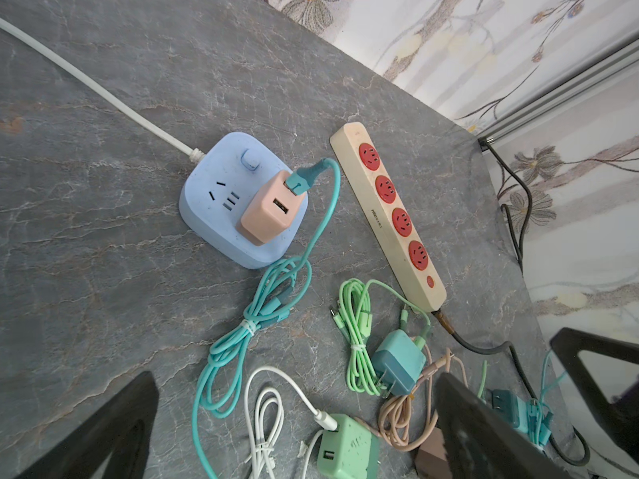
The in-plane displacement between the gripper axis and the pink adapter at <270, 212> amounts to 1.9cm to the left and 2.1cm up.
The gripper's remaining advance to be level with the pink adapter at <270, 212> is 10.3cm.
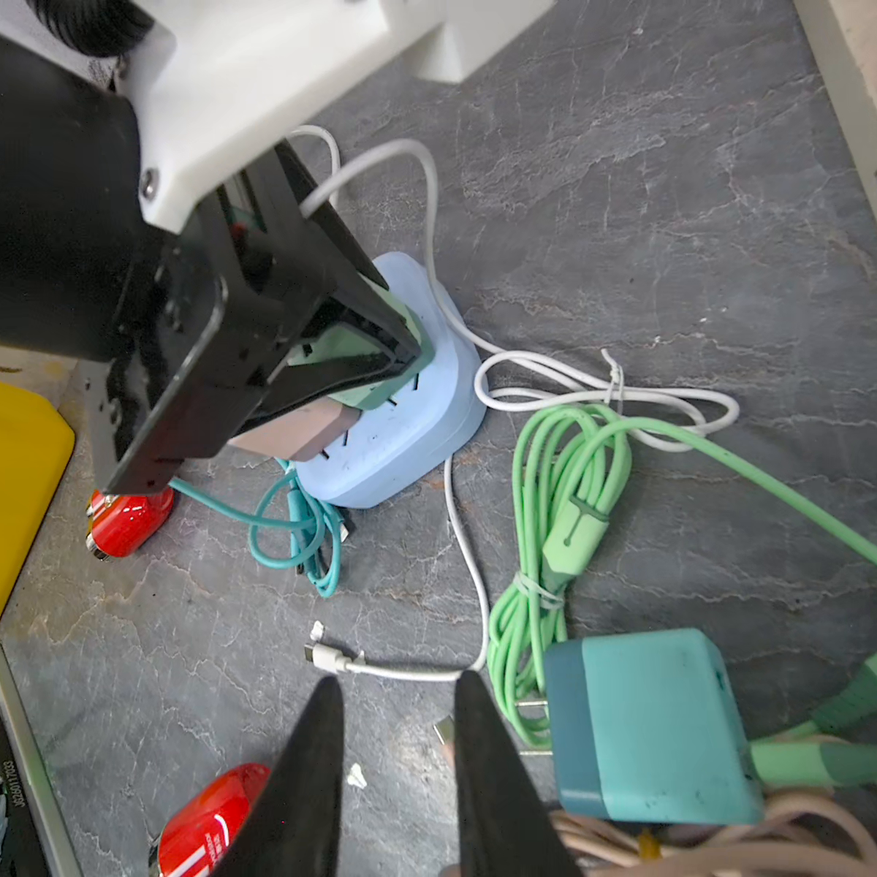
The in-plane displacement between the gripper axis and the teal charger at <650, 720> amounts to 6.5cm to the right and 3.0cm down.
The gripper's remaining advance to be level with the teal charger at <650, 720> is 1.8cm.
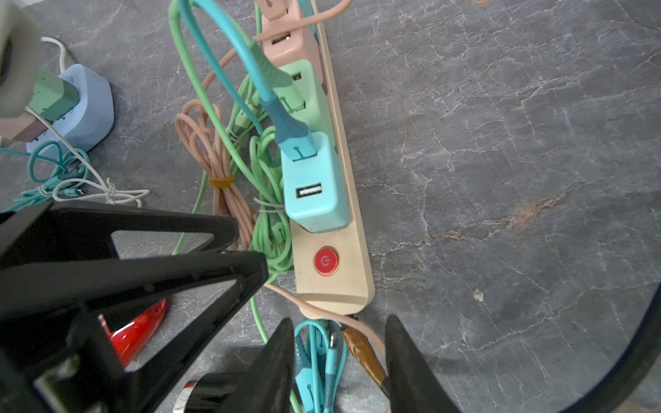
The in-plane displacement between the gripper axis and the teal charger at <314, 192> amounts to 1.0cm to the left and 4.3cm up.
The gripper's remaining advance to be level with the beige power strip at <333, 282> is 3.3cm.
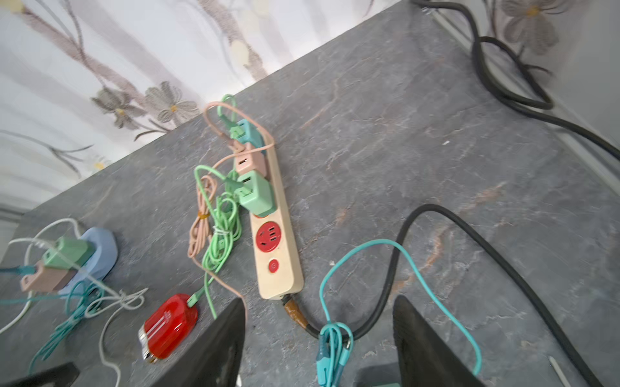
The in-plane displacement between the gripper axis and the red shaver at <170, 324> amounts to 18.3cm to the left and 17.9cm down.
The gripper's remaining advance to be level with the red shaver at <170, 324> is 10.9cm.
